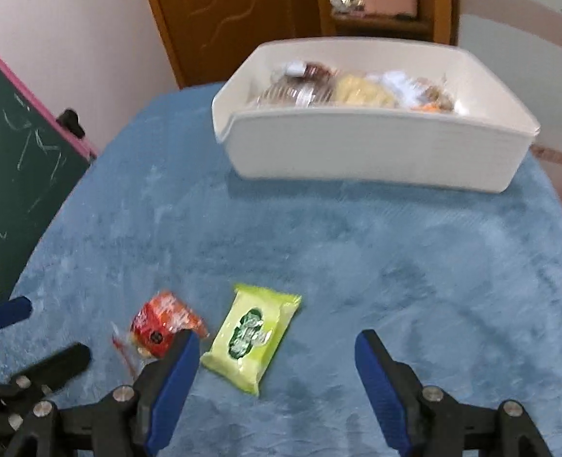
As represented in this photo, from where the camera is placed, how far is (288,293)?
21.4cm

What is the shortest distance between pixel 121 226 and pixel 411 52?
452 mm

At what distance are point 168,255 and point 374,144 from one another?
0.678ft

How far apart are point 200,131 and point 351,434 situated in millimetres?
400

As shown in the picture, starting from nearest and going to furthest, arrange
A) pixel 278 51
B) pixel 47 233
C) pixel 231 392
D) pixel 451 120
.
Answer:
pixel 231 392, pixel 451 120, pixel 47 233, pixel 278 51

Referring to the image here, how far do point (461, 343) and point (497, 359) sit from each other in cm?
3.2

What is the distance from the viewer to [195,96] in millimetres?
501

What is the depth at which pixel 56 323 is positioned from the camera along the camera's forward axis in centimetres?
22.5

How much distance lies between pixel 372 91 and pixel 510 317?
8.96 inches

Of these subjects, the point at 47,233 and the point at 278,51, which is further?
the point at 278,51

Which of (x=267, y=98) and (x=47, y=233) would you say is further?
(x=47, y=233)

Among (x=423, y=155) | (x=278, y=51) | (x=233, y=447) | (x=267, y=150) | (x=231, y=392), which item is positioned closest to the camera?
(x=233, y=447)

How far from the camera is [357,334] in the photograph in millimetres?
186

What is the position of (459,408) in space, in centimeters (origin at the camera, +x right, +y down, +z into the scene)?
(5.1, 4.9, 6.1)

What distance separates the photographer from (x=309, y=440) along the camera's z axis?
145mm

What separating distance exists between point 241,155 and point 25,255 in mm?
598

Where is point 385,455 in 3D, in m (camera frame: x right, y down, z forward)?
(0.064, 0.132, 0.130)

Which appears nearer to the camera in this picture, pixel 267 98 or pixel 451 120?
pixel 451 120

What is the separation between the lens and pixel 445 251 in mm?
216

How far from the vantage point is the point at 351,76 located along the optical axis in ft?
0.834

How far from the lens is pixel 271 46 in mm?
387

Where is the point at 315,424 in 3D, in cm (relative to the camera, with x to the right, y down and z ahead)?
(2.2, 11.8, 15.1)

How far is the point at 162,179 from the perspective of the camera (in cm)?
33.9
